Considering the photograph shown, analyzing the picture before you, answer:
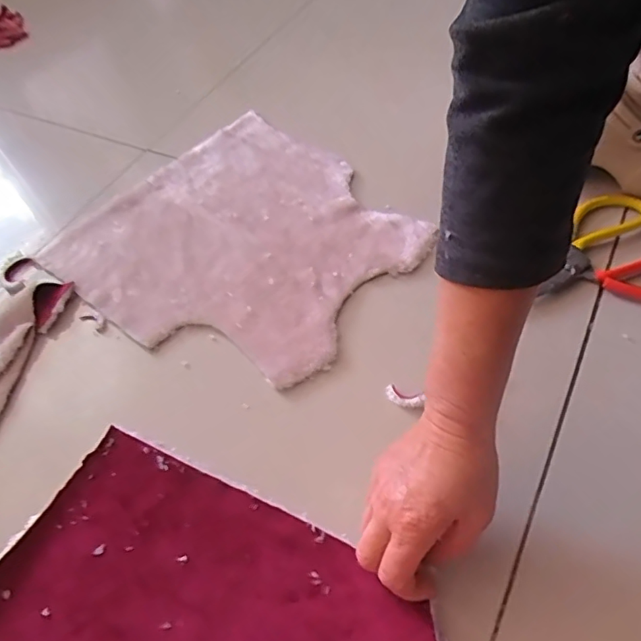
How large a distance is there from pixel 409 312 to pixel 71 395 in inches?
12.76

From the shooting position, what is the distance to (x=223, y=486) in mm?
401

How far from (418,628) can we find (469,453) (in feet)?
0.394

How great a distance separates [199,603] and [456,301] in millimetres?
268

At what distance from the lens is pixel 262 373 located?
477 millimetres

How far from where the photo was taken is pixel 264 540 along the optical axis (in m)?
0.376

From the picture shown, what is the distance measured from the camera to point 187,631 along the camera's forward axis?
1.140ft

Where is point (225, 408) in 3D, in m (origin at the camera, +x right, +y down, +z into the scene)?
(-0.085, 0.078, 0.464)

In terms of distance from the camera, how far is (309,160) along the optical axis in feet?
2.088

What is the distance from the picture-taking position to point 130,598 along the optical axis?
1.175 ft

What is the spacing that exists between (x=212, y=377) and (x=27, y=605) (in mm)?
216

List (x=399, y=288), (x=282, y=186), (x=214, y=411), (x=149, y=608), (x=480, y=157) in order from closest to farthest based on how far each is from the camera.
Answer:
(x=480, y=157) → (x=149, y=608) → (x=214, y=411) → (x=399, y=288) → (x=282, y=186)

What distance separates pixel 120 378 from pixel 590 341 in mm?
431

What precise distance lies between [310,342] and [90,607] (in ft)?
0.872

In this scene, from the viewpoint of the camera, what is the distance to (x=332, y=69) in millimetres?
1391

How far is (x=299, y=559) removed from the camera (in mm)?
368

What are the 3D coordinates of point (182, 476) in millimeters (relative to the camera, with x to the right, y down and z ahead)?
(-109, 123, 413)

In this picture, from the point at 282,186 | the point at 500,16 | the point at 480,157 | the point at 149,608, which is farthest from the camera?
the point at 282,186

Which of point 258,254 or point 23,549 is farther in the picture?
point 258,254

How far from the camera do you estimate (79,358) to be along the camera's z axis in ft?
1.656

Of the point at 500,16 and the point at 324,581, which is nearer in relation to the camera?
the point at 500,16

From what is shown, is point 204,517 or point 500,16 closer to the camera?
point 500,16

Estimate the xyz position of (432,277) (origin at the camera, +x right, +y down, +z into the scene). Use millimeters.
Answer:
(111, -43, 518)
